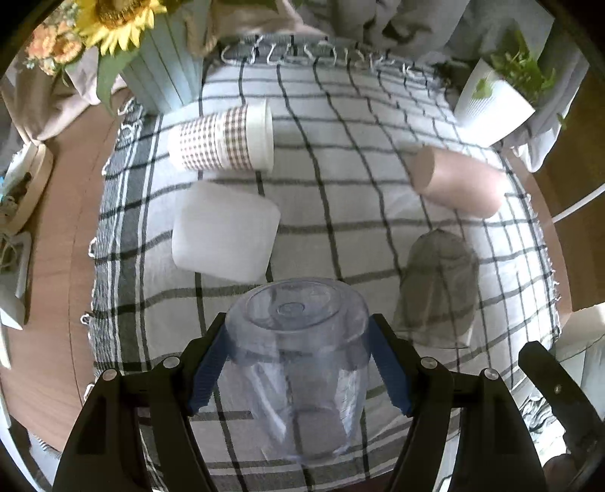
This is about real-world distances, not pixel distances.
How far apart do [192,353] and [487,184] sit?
11.82 inches

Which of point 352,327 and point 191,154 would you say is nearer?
point 352,327

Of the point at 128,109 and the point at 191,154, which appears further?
the point at 128,109

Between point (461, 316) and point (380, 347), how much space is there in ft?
0.380

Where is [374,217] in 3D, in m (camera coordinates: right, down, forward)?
(0.075, -0.040, 0.222)

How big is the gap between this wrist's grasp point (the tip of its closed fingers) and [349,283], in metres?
0.082

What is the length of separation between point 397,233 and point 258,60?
0.359m

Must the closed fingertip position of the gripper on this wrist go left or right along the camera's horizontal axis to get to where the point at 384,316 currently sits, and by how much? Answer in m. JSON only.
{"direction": "right", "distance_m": 0.076}

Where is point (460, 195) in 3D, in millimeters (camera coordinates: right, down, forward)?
(177, -68, 205)

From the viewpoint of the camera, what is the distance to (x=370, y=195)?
22.9cm

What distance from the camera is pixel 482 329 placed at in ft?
0.662

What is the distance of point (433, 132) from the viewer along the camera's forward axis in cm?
29.0

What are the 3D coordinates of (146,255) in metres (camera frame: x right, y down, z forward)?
(-0.141, -0.001, 0.180)

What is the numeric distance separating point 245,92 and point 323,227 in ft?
0.762

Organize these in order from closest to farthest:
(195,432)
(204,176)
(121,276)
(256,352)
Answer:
(256,352), (195,432), (121,276), (204,176)

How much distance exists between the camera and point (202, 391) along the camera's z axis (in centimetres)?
6.9

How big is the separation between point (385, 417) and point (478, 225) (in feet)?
0.863

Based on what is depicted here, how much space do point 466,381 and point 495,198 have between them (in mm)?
237

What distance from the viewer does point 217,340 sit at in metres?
0.092

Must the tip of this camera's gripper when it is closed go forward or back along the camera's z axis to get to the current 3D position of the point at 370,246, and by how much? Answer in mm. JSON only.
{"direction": "forward", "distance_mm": 81}

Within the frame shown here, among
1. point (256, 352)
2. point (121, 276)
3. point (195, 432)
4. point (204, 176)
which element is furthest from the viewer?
point (204, 176)

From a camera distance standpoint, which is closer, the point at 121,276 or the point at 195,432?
the point at 195,432

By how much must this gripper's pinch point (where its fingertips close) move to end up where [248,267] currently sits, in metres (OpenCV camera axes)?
(-0.033, -0.028, 0.019)

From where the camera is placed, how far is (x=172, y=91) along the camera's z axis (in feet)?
0.684

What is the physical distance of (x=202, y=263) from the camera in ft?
0.468

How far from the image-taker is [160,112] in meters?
0.234

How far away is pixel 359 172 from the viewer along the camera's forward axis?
0.237m
